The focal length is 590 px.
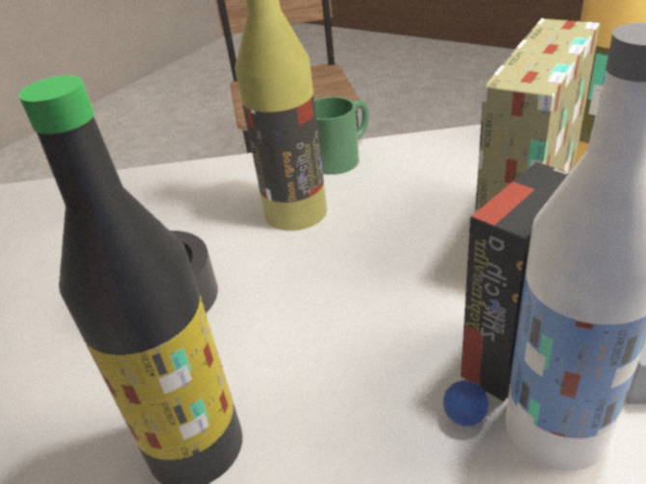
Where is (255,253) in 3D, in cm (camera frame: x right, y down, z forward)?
(-7.5, 1.2, 66.2)

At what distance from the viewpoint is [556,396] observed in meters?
0.381

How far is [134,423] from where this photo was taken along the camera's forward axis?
40.1cm

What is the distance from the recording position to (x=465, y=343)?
47.0 centimetres

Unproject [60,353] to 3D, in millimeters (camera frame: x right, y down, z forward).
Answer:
(-251, 107, 570)

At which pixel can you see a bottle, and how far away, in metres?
(135, 299), 0.332 metres

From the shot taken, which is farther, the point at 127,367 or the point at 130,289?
the point at 127,367

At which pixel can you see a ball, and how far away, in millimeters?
(465,403), 441 millimeters

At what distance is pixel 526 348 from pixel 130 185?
0.595 metres

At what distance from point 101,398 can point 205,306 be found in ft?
0.411

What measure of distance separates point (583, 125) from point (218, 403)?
0.528 metres

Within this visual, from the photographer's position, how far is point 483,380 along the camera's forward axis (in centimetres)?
47.9

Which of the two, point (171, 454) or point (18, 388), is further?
point (18, 388)

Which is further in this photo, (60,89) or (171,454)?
(171,454)

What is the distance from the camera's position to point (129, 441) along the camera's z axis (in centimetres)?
48.3

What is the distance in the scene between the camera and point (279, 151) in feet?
2.045

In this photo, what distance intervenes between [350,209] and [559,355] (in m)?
0.382

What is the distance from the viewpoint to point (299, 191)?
656 mm

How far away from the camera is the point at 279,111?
0.596 m
